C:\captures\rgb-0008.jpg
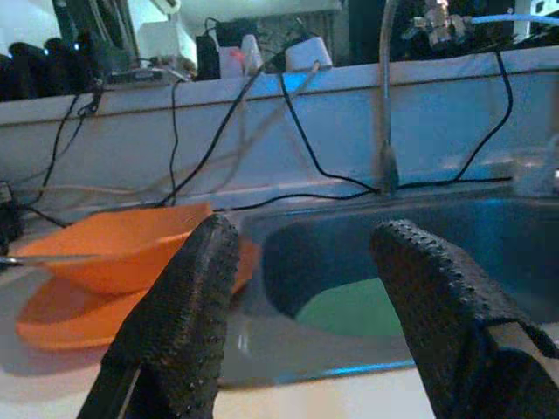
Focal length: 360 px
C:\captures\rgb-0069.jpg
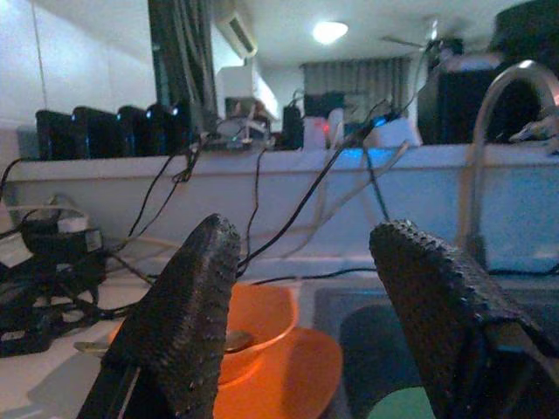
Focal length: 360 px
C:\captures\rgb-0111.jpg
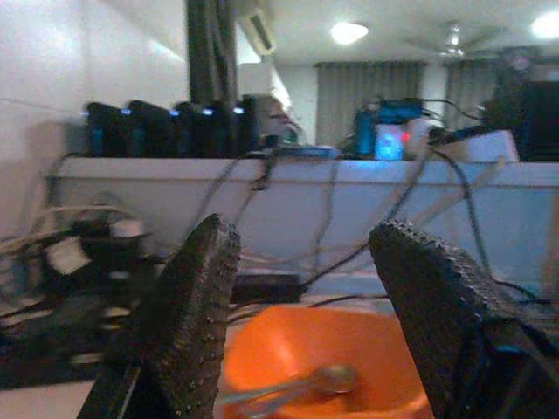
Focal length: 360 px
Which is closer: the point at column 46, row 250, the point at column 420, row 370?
It looks like the point at column 420, row 370 is nearer.
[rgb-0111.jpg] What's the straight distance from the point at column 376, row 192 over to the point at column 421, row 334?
I'd say 53.8 cm.
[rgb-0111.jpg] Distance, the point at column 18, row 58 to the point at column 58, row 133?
14.4 cm
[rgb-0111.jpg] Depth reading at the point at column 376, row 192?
Depth: 59.4 cm.
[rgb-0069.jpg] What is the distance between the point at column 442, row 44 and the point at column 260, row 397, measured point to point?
~84.9 cm
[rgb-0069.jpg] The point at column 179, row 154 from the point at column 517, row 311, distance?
Just about 66.1 cm.
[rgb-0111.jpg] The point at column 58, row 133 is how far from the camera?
70.8 cm.
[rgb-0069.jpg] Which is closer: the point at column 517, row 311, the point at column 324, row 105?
The point at column 517, row 311 sits closer.
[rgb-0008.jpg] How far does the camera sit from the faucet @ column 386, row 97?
Its depth is about 60.0 cm.
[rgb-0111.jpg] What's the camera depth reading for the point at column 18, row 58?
The depth is 62.1 cm.
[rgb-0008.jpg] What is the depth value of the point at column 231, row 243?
Somewhere near 10.1 cm.
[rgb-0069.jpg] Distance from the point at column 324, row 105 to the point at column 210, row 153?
roughly 23.7 cm
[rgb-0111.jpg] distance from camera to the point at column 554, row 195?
The camera is 55.9 cm from the point at column 554, row 195.
